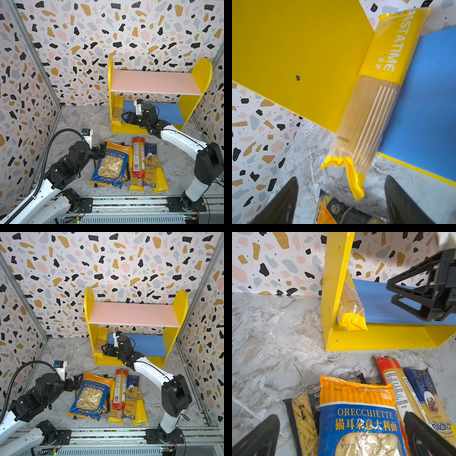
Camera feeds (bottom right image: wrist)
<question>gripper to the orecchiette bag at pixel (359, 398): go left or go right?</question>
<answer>right</answer>
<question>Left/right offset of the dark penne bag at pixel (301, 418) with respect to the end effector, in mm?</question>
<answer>left by 85 millimeters</answer>
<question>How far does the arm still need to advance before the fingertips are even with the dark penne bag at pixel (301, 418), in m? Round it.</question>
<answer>0.12 meters</answer>
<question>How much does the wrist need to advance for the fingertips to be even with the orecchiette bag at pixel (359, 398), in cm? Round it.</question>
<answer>13 centimeters</answer>
